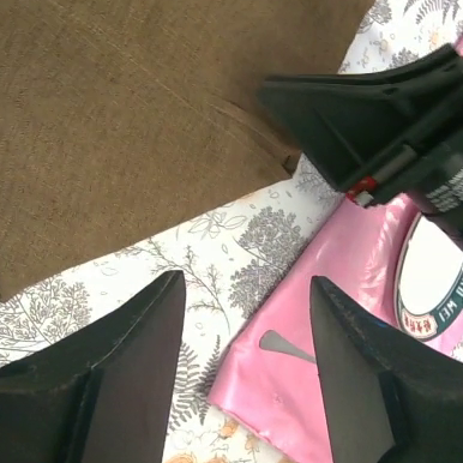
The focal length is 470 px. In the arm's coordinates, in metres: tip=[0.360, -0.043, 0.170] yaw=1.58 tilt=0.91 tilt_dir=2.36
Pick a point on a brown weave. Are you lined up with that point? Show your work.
Brown weave: at (79, 71)
Going straight down, the gripper lands at: (70, 203)
Offset right in the image ≈ 0.011 m
Offset up in the image ≈ 0.068 m
Image right, in the arm's axes = (cos(yaw), sin(yaw)) = (cos(1.58), sin(1.58)) = (-0.009, 1.000)
Image up, in the arm's axes = (-sin(yaw), cos(yaw)) = (-1.000, -0.009)
Move = offset right × image right + offset up × image up = 0.011 × (-0.009, 1.000) + 0.068 × (-1.000, -0.009) = (-0.068, 0.010) m
New position = tip + move = (0.360, -0.043) + (-0.068, 0.010) = (0.292, -0.033) m
Distance to move = √((-0.068)² + 0.010²) = 0.069 m
Lined up (within 0.02 m)? 0.069 ≥ 0.02, so no
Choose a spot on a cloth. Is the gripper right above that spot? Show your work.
Cloth: at (268, 390)
Going straight down, the gripper lands at: (70, 203)
Offset right in the image ≈ 0.147 m
Offset up in the image ≈ -0.185 m
Image right, in the arm's axes = (cos(yaw), sin(yaw)) = (cos(1.58), sin(1.58)) = (-0.009, 1.000)
Image up, in the arm's axes = (-sin(yaw), cos(yaw)) = (-1.000, -0.009)
Move = offset right × image right + offset up × image up = 0.147 × (-0.009, 1.000) + (-0.185) × (-1.000, -0.009) = (0.184, 0.149) m
New position = tip + move = (0.360, -0.043) + (0.184, 0.149) = (0.544, 0.106) m
Distance to move = √(0.184² + 0.149²) = 0.237 m
Lined up (within 0.02 m)? 0.237 ≥ 0.02, so no
